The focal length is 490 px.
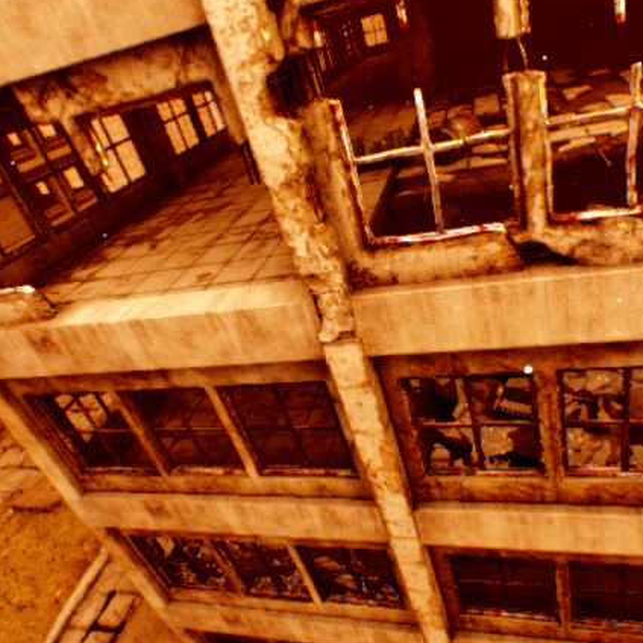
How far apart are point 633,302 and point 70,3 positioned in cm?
476

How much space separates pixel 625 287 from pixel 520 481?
8.73 feet

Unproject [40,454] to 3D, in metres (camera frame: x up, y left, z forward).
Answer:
(-1.81, 3.89, 7.34)

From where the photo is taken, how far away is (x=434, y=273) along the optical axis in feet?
13.5

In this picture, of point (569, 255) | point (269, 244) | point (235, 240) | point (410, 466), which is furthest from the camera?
point (235, 240)

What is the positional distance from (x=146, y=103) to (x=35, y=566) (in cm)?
1592

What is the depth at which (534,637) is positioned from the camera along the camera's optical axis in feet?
23.2

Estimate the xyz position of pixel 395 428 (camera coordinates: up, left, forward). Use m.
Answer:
(-1.14, -0.82, 5.34)

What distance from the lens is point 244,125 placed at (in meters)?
3.57

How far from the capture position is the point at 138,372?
5.91 meters

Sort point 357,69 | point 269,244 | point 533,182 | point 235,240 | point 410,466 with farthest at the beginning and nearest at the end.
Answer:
point 357,69 → point 235,240 → point 269,244 → point 410,466 → point 533,182

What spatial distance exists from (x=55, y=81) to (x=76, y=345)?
2838 mm

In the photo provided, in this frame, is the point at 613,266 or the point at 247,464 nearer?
the point at 613,266

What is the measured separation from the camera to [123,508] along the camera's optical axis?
7.65 m

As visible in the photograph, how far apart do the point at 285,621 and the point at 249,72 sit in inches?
331

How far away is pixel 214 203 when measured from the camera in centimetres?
842

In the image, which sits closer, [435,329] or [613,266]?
[613,266]

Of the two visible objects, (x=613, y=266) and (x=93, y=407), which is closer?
(x=613, y=266)

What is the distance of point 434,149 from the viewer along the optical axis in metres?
3.56

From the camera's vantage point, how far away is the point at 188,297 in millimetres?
5285

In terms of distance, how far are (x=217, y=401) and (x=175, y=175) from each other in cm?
581

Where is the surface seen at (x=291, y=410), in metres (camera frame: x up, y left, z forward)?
(-1.40, 0.44, 8.08)

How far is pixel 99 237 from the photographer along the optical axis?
8.27m
